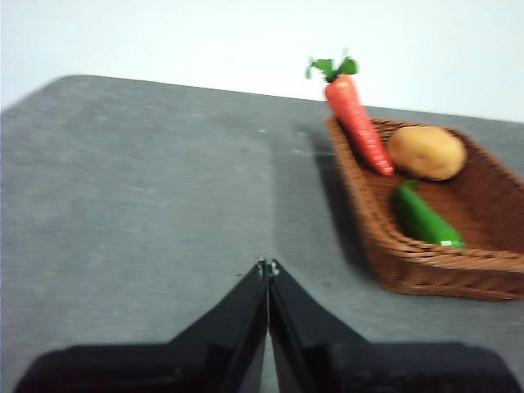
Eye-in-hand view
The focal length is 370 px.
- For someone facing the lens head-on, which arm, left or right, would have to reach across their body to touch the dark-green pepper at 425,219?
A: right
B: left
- A
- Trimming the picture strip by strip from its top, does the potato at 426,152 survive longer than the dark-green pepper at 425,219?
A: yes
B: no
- B
